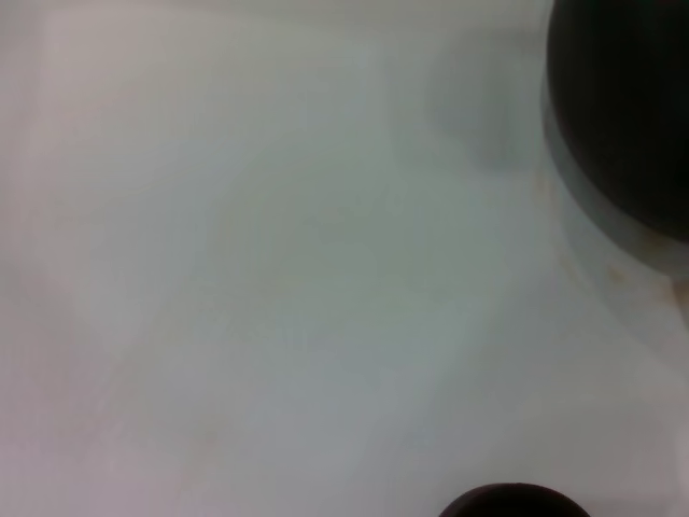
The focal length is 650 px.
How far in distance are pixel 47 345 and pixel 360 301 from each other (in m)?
0.098

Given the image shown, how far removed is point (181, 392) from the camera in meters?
0.203

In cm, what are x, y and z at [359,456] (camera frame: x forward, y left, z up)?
(20.5, -0.2, -6.1)

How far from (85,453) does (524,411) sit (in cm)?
13.7

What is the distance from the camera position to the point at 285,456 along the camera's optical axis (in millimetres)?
202

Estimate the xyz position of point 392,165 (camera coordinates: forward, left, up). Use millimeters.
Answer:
(235, -15, 34)

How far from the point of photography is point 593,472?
21.3 centimetres

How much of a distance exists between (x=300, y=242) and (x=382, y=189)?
36mm

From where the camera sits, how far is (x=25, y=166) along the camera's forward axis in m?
0.216

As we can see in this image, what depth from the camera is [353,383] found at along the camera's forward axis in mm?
211

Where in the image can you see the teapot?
(630, 108)

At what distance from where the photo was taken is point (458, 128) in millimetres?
242

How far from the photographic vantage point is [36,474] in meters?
0.190

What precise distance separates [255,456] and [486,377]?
0.258 feet

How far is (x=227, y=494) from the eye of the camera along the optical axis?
196 millimetres
